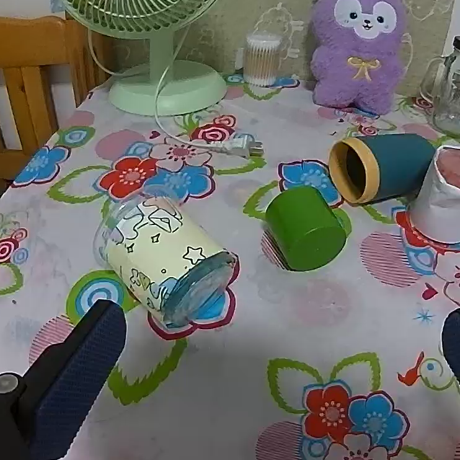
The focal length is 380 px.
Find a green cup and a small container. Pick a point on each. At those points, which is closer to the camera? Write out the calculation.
Green cup: at (307, 233), depth: about 27.4 cm
Small container: at (458, 87), depth: about 48.9 cm
Compare the depths: 27.4 < 48.9
Closer to the camera: green cup
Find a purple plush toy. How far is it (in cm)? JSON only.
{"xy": [358, 18], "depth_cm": 49.1}
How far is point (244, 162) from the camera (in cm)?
41.4
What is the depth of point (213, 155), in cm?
42.1
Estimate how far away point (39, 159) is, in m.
0.380
